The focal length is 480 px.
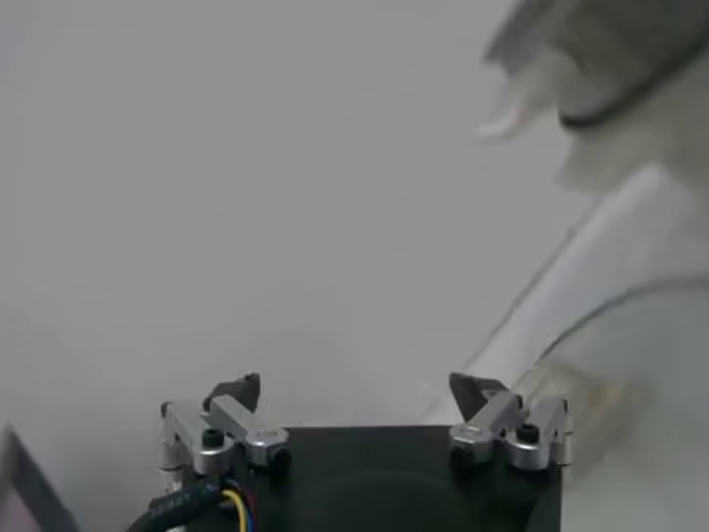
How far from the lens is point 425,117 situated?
585 mm

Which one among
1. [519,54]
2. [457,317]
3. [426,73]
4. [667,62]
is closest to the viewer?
[667,62]

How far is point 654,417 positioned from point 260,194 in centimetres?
48.1

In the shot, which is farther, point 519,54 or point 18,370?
point 18,370

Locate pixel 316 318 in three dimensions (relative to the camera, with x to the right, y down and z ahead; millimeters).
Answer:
(-52, 72, 650)

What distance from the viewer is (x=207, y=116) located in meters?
0.604

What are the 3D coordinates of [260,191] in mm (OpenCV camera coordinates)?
(-124, -97, 619)

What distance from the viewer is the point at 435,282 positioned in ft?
2.052

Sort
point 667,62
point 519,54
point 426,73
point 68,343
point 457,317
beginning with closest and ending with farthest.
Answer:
point 667,62 → point 519,54 → point 426,73 → point 457,317 → point 68,343

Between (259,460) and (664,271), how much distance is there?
0.384m

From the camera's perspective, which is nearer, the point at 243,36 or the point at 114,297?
the point at 243,36

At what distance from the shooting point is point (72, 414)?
71.8 cm

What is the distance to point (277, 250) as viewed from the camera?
2.081 ft

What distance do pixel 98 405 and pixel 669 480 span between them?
2.387 ft

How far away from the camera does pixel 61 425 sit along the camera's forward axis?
2.375 ft

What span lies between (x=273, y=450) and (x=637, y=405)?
287mm

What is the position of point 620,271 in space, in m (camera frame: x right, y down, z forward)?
(0.251, 0.005, 0.459)

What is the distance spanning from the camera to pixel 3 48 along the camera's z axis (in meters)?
0.605

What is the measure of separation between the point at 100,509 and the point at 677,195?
908 millimetres

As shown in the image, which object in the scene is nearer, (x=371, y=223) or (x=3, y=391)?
(x=371, y=223)

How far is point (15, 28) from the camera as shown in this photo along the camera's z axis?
59.9cm

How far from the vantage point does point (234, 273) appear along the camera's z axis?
2.121 ft

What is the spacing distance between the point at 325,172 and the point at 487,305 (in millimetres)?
270
